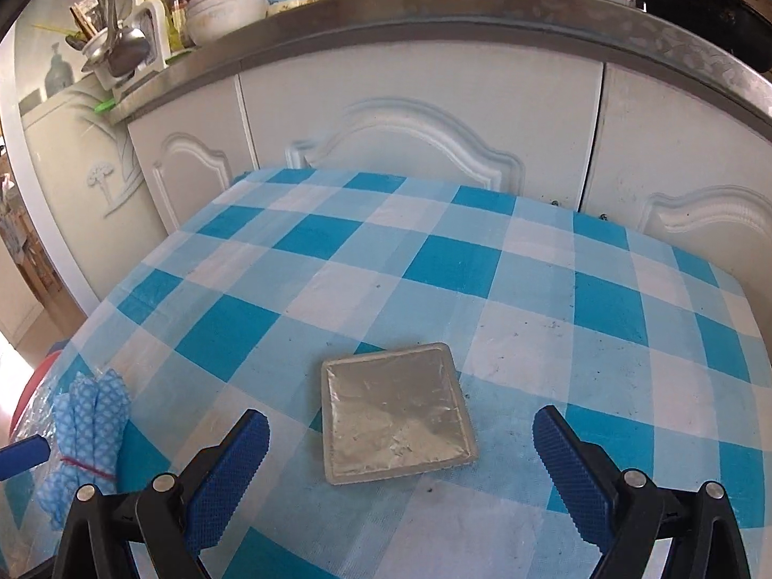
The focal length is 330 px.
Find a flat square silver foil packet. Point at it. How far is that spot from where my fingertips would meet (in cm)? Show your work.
Where the fingertips would meet: pixel (406, 410), depth ≈ 12.9 cm
Flat square silver foil packet: pixel (396, 420), depth ≈ 13.6 cm
Forward = object depth - fingertip depth = 13.6 - 12.9 = 0.7 cm
Right of the fingertips ≈ -0.5 cm
Down from the fingertips ≈ 0.7 cm
Distance = √(forward² + right² + down²) = √(0.7² + (-0.5)² + 0.7²) = 1.1 cm
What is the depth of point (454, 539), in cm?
10.8
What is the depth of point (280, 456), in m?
0.133
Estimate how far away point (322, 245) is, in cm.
24.2
